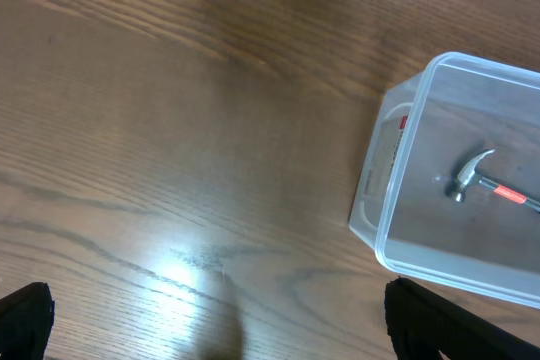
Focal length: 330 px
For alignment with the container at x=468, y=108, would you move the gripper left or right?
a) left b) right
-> b) right
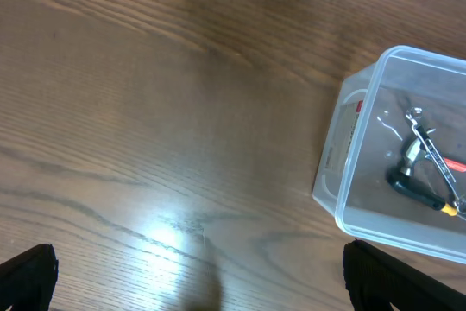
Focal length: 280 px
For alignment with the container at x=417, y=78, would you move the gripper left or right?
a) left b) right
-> b) right
